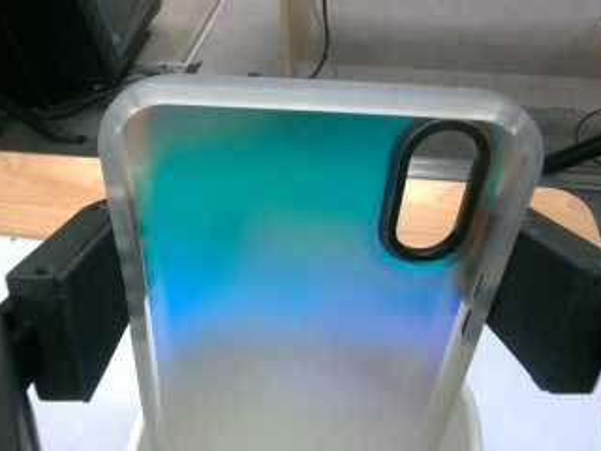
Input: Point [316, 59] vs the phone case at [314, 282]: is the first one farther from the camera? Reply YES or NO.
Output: YES
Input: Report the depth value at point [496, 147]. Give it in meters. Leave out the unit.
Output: 0.075
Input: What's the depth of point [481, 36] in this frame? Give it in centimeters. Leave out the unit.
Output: 175.8
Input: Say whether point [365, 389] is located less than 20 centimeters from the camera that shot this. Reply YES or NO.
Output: YES
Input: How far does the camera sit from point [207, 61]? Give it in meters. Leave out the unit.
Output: 1.613
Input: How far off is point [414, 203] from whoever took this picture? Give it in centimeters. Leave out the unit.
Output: 31.5
